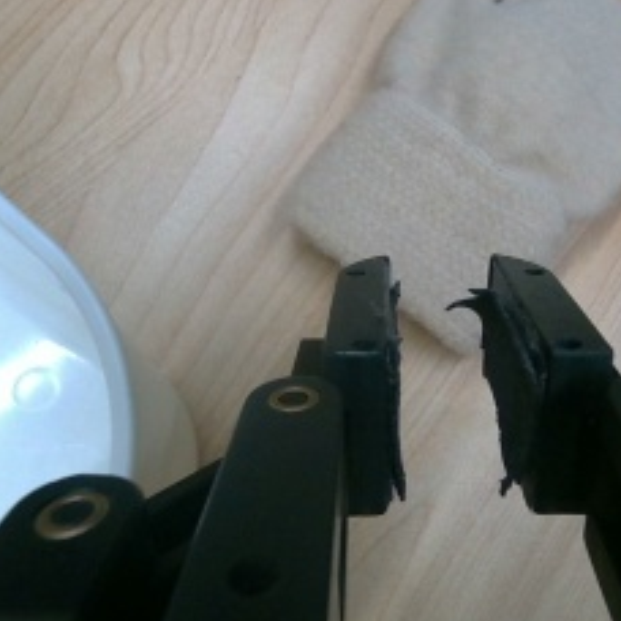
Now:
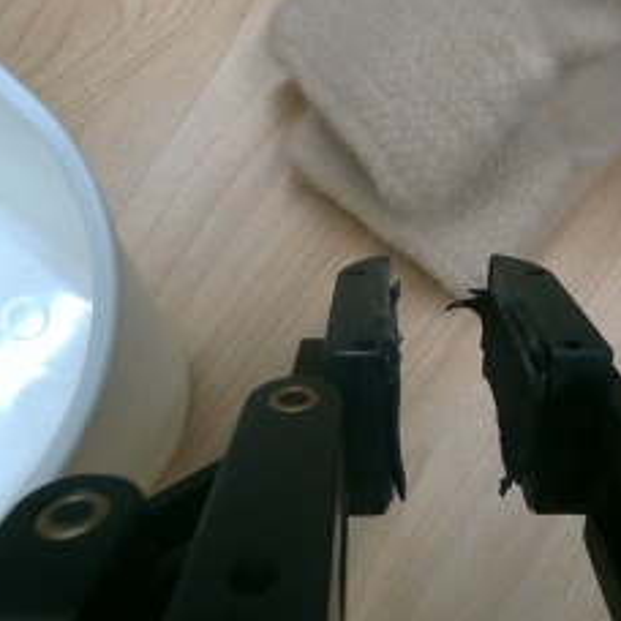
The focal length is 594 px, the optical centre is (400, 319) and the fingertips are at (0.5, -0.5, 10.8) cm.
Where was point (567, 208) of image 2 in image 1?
[561, 257]
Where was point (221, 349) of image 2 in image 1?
[227, 411]
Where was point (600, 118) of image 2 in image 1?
[590, 168]
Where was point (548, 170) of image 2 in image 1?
[542, 227]
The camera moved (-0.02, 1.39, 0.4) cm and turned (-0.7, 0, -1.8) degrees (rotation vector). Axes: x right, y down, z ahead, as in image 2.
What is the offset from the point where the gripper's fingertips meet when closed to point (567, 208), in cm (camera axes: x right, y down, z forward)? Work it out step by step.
Same point in image 1: (561, 257)
Lens distortion: small
With the camera's turn undone = (561, 257) rotated by (0.7, 0, 1.8) degrees = (563, 255)
Parallax in y = 255 − 208 = 47 px
Pixels from centre = 255 − 319 = -64 px
Depth = (focal length × move down − pixels from centre × move ahead) / parallax = (594 × 1.39 − (-64) × 0.4) / 47 = (825.66 − (-25.6)) / 47 = 851.26 / 47 = 18.1 cm
Right of the camera = (x − centre x) × depth / focal length = (567 − 400) × 18.1 / 594 = 5.1 cm
Down from the camera = (y − centre y) × depth / focal length = (208 − 319) × 18.1 / 594 = -3.4 cm
Offset = (right, down, depth) − fingertips = (5.1, -3.4, 18.1) − (0.5, -0.5, 10.8) = (4.6, -2.9, 7.3) cm
Between the fingers? no
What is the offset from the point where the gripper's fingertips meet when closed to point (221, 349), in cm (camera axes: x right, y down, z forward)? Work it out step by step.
Same point in image 1: (227, 411)
Lens distortion: small
With the camera's turn undone = (227, 411) rotated by (0.7, 0, 1.8) degrees = (225, 398)
Parallax in y = 398 − 349 = 49 px
Pixels from centre = 398 − 319 = 79 px
Depth = (focal length × move down − pixels from centre × move ahead) / parallax = (594 × 1.39 − 79 × 0.4) / 49 = (825.66 − 31.6) / 49 = 794.06 / 49 = 16.2 cm
Right of the camera = (x − centre x) × depth / focal length = (221 − 400) × 16.2 / 594 = -4.9 cm
Down from the camera = (y − centre y) × depth / focal length = (349 − 319) × 16.2 / 594 = 0.8 cm
Offset = (right, down, depth) − fingertips = (-4.9, 0.8, 16.2) − (0.5, -0.5, 10.8) = (-5.4, 1.3, 5.4) cm
Between the fingers? no
